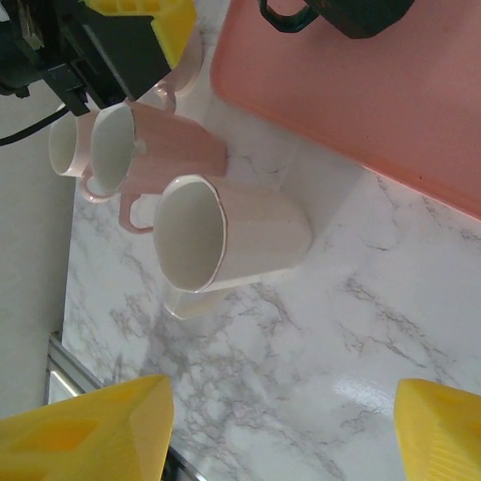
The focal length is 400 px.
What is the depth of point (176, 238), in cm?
30.8
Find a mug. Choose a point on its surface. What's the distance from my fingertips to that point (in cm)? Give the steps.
Where the fingertips would meet: pixel (283, 396), depth ≈ 9.3 cm
Mug: pixel (226, 234), depth ≈ 25.4 cm
Forward = object depth - fingertip depth = 25.4 - 9.3 = 16.1 cm
Right of the fingertips ≈ -3.6 cm
Down from the fingertips ≈ -4.2 cm
Distance = √(forward² + right² + down²) = √(16.1² + (-3.6)² + (-4.2)²) = 17.0 cm
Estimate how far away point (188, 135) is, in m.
0.370
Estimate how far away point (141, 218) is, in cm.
52.4
